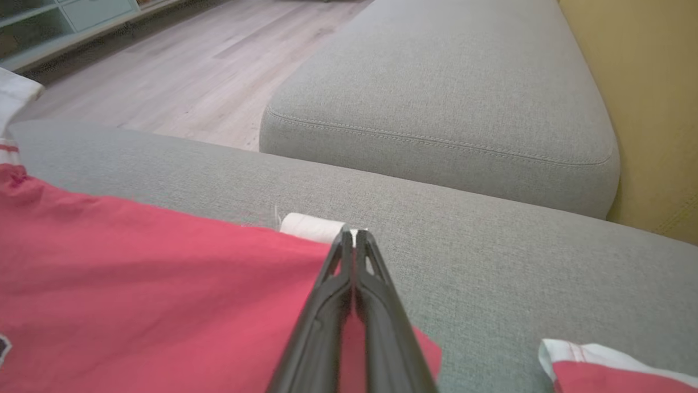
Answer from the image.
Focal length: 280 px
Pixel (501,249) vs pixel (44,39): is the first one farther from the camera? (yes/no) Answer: No
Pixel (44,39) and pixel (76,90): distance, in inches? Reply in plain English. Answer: It comes to 16.7 in.
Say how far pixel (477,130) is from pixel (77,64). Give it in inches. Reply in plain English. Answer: About 94.9 in.
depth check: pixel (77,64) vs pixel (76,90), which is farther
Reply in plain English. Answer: Pixel (77,64).
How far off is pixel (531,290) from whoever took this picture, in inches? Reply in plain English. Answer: About 7.3 in.
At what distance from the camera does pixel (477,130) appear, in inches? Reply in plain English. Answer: 14.7 in, roughly.
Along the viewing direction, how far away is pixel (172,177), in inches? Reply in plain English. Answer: The camera is 11.5 in from pixel (172,177).
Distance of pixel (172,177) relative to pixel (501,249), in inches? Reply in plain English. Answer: Close to 12.5 in.
